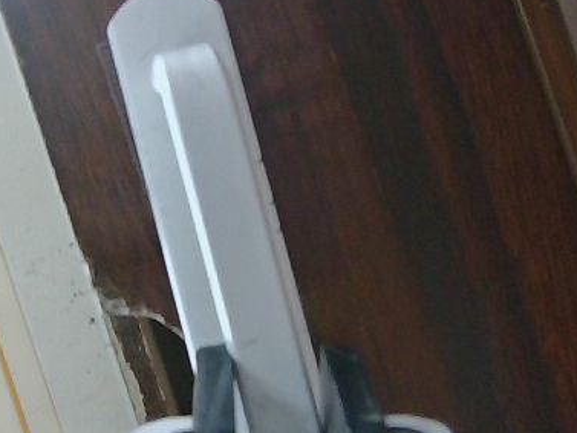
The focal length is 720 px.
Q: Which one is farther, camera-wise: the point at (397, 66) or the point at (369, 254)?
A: point at (397, 66)
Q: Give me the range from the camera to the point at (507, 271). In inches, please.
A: 11
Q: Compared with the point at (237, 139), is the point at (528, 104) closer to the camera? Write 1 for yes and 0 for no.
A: 0
